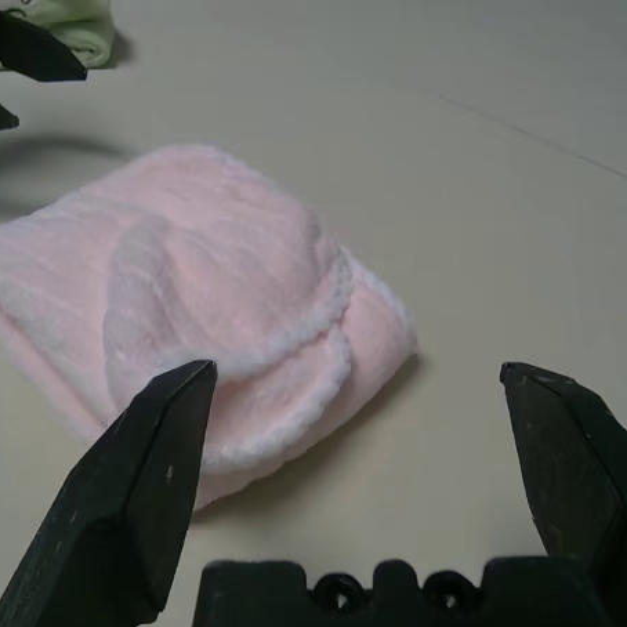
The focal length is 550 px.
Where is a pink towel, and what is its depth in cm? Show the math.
Position in the image: (182, 258)
Opposite edges: (61, 412), (300, 204)
Size in the image = √((300 - 61)² + (412 - 204)²) = 317 px
Physical size ≈ 12.6 cm
Depth = focal length · physical size / size in the image = 550 · 12.6 / 317 = 21.9 cm
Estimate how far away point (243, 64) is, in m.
0.484
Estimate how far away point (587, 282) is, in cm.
29.0
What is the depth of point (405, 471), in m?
0.193
